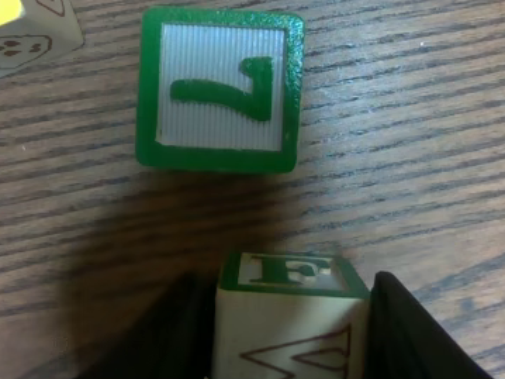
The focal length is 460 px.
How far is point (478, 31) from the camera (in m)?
0.115
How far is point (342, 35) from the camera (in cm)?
11.4
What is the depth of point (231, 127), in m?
0.084
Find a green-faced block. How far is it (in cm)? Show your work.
Pixel: (220, 55)
Edges: (140, 85), (300, 95)
Size in the image = sqrt((300 - 140)^2 + (95 - 85)^2) = 160 px
Physical size ≈ 2.9 cm
Distance = focal length * physical size / size in the image = 460 * 2.9 / 160 = 8.3 cm
